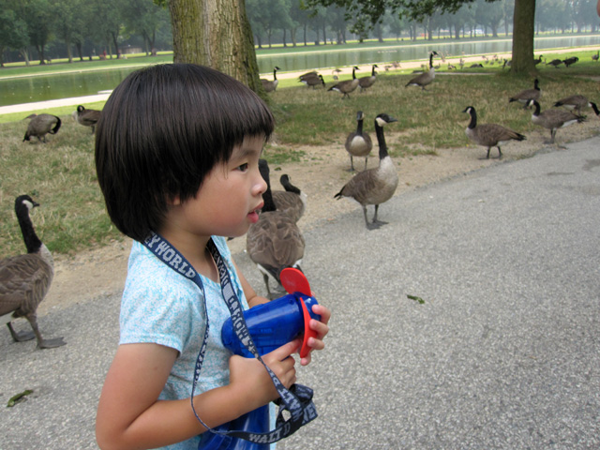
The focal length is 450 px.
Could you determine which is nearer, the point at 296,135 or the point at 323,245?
the point at 323,245

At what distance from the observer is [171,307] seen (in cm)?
106

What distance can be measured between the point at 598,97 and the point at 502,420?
15.6 metres

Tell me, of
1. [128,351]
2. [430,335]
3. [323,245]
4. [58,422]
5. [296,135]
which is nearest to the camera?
[128,351]

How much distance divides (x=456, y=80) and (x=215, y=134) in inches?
887

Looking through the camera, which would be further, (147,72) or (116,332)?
(116,332)

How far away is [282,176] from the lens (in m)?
6.26

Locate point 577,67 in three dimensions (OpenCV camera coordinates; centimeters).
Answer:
(1555, -881, 2520)

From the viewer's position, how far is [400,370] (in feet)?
10.2

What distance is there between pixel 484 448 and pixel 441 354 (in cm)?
83

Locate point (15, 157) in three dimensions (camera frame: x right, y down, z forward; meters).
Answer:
(-5.92, -1.39, 9.34)

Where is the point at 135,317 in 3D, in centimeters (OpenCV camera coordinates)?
(-38, 21, 103)

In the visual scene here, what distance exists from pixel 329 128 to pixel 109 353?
9.09 meters

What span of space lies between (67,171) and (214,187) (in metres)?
8.26

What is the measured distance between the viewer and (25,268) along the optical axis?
384 cm

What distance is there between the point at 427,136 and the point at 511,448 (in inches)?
352

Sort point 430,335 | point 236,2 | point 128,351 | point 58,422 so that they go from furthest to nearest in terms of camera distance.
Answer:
point 236,2
point 430,335
point 58,422
point 128,351

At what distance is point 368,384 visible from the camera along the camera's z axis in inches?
118

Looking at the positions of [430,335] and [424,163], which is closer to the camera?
[430,335]

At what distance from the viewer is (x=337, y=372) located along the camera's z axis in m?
3.13

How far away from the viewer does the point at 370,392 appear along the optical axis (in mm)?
2926

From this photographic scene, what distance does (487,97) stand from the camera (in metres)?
15.1

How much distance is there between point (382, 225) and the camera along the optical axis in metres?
5.95
